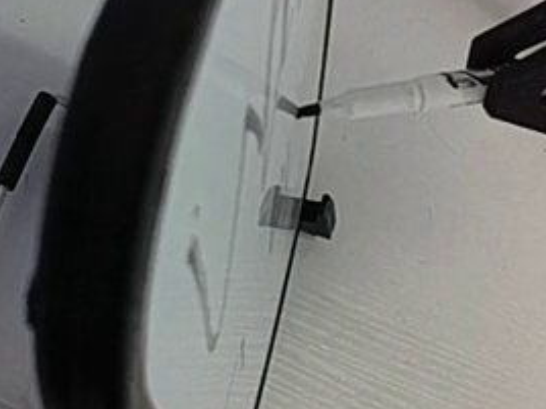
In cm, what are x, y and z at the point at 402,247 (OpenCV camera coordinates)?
(7.8, 2.6, 41.7)

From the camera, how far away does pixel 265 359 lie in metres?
0.349

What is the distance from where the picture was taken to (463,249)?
1.445ft

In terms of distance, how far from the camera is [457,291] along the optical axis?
42.4 centimetres

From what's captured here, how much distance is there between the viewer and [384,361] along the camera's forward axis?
381mm

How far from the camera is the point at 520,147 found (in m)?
0.508

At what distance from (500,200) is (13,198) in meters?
0.324

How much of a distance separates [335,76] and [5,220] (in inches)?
9.19

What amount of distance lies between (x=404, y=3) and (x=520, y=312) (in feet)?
0.797

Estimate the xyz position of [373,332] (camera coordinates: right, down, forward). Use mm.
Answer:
(57, 72, 385)

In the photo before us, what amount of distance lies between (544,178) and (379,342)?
214 millimetres

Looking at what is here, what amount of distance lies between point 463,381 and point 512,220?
0.420 ft

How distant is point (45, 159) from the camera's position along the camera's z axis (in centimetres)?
33.2

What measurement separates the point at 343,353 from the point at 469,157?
0.182m

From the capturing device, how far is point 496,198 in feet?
1.548

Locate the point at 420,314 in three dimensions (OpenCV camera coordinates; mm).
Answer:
(88, 66, 405)

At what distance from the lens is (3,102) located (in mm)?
335

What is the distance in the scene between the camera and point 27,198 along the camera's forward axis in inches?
12.66
